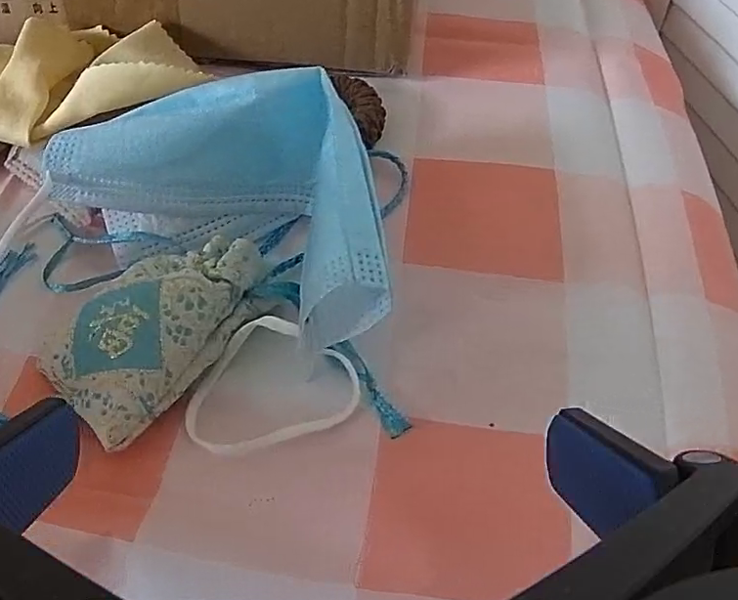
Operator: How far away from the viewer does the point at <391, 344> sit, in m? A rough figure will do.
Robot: 0.22
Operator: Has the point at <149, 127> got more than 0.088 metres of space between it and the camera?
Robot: yep
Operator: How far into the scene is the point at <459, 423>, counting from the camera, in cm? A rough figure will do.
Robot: 21
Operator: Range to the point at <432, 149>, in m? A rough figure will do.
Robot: 0.28
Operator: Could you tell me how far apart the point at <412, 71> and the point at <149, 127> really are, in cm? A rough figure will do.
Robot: 14
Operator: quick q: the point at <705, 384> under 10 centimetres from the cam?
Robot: nope
